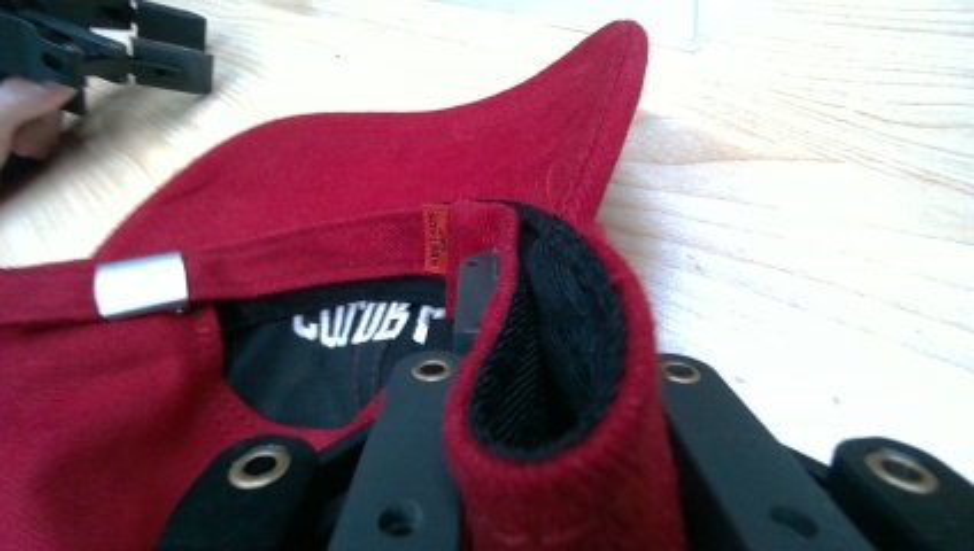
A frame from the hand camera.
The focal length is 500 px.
the silver strap clip at column 141, row 283 physical width: 0.019 meters.
the silver strap clip at column 141, row 283 depth estimate: 0.166 meters.
the brim at column 575, row 104 camera distance: 0.175 meters.
